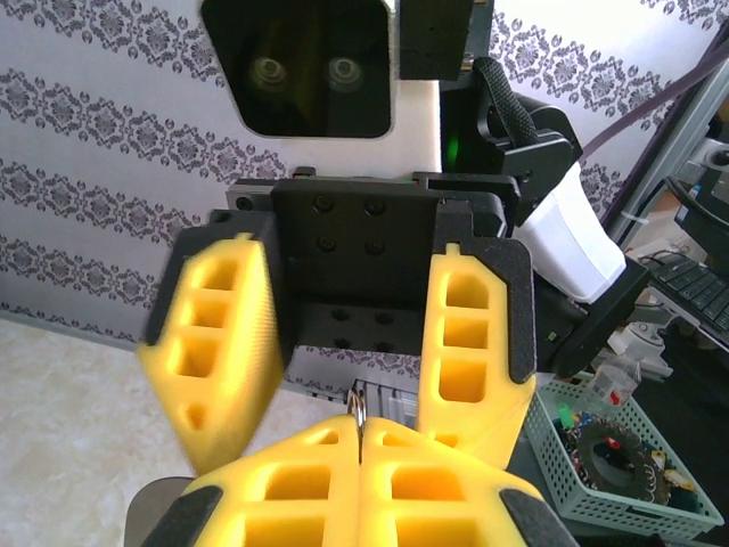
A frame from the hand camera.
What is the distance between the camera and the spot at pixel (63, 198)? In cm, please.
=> around 69.8 cm
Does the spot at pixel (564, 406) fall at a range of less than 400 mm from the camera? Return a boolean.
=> false
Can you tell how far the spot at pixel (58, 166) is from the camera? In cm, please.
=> around 67.4 cm
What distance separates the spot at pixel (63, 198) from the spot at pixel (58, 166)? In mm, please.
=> around 51 mm
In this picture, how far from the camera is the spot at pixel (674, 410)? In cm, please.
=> around 303.1 cm
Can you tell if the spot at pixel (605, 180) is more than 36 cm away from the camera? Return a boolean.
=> true
